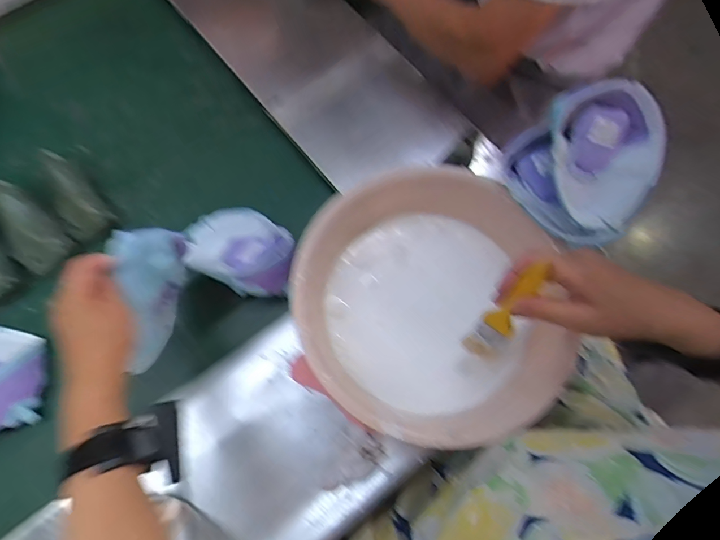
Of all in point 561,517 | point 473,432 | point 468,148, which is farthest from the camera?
point 468,148

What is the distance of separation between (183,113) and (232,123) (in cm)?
8.8

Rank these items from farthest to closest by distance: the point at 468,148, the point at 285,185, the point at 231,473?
1. the point at 285,185
2. the point at 468,148
3. the point at 231,473

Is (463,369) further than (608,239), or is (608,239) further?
(463,369)

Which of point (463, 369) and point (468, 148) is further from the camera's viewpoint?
point (468, 148)

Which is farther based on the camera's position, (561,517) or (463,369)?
(463,369)

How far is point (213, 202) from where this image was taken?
2.289 ft

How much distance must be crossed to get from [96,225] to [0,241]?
139 millimetres

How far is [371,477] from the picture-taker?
49.8 centimetres

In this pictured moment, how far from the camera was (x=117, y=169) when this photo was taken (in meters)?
0.69

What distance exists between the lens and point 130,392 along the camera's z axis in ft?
1.80

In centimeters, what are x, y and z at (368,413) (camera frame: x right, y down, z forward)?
(0.9, 14.6, 42.1)

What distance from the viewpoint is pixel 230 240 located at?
2.038 ft

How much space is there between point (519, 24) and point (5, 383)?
88.1 centimetres

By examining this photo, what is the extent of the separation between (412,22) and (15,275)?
704mm

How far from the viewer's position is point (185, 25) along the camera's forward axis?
75.1 centimetres

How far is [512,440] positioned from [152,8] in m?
0.93

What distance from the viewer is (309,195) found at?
70.2cm

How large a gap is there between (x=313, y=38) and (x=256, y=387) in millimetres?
739

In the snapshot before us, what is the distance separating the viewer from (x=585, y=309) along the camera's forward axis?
0.35 meters

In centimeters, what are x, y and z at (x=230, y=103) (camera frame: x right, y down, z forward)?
(-22.3, -28.7, 71.3)

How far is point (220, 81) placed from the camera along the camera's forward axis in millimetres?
714

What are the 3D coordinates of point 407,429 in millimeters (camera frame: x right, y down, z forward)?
(47, 159, 411)
